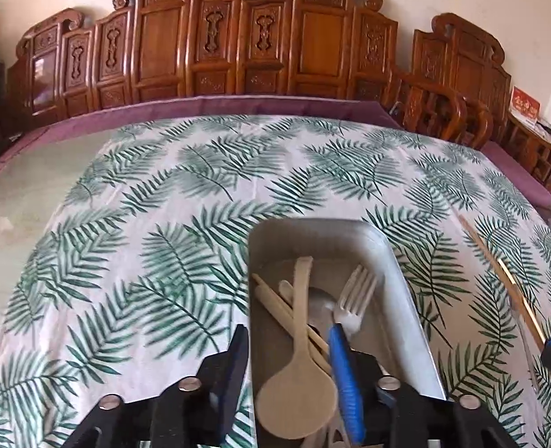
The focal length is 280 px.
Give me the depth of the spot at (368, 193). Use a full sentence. From the lens, the spot at (368, 193) is about 380 mm away.
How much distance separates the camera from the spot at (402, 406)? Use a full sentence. The camera sees the spot at (402, 406) at a depth of 57 mm.
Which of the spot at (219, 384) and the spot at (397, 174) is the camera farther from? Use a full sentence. Of the two, the spot at (219, 384) and the spot at (397, 174), the farther is the spot at (397, 174).
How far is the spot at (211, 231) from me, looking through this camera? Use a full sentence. The distance from the camera to the spot at (211, 231) is 301 mm.
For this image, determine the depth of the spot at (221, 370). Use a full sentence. In this image, the depth of the spot at (221, 370) is roughly 83 mm.
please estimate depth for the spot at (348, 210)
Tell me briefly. The depth at the spot at (348, 210) is 344 mm.
